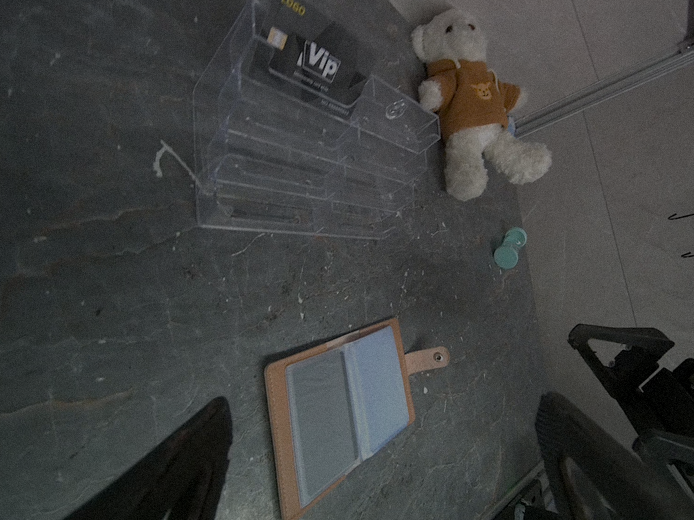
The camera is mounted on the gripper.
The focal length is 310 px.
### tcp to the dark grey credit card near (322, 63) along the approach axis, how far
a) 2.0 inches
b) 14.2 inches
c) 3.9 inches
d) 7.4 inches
d

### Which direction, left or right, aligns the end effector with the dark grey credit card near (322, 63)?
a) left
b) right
a

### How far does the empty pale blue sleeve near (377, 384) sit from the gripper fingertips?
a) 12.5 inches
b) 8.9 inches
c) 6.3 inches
b

